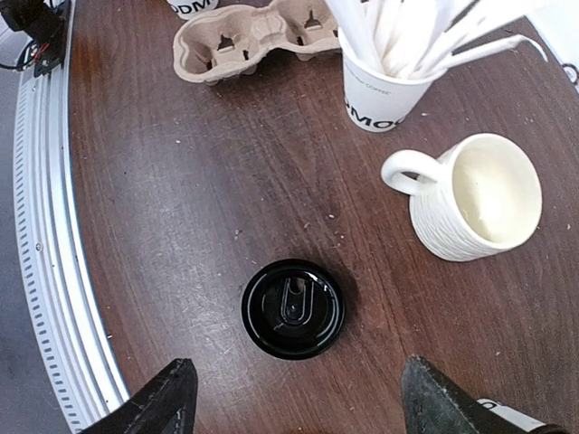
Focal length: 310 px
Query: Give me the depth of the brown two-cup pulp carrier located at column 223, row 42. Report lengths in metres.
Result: Maybe 0.323 metres.
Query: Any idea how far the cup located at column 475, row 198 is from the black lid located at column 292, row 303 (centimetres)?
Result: They're about 20.4 centimetres apart.
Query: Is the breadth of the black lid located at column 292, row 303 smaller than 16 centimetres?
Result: yes
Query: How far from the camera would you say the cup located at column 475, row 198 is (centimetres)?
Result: About 26.8 centimetres from the camera.
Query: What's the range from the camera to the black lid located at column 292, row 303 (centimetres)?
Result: Close to 26.5 centimetres.
